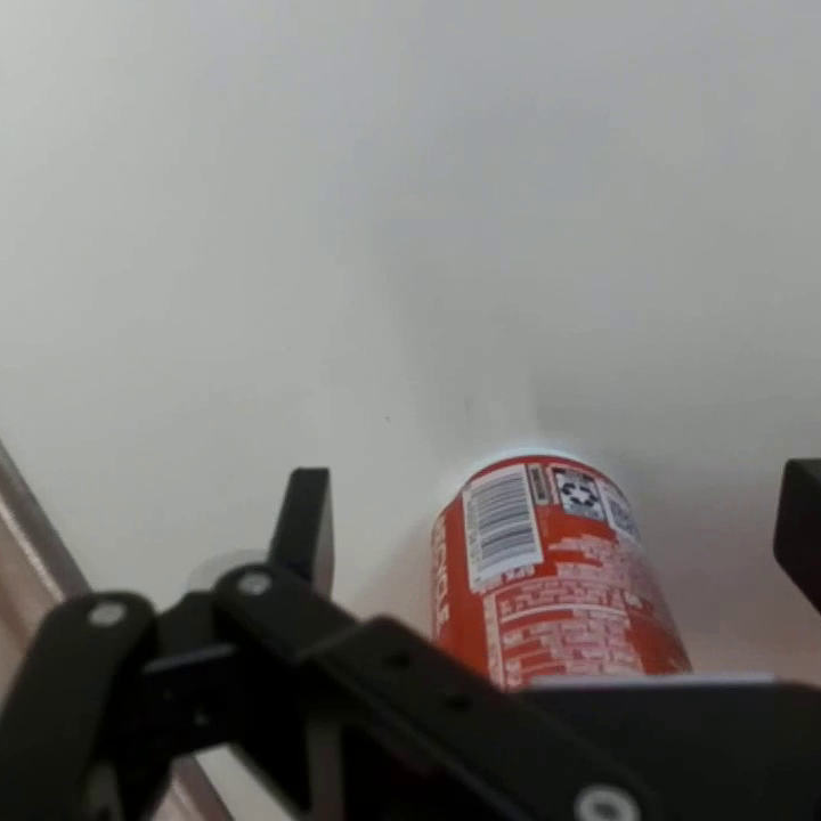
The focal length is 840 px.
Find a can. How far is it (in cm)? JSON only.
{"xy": [546, 571], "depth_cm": 18.2}
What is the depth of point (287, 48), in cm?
18.1
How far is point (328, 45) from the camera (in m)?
0.181
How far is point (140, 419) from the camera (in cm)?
22.7
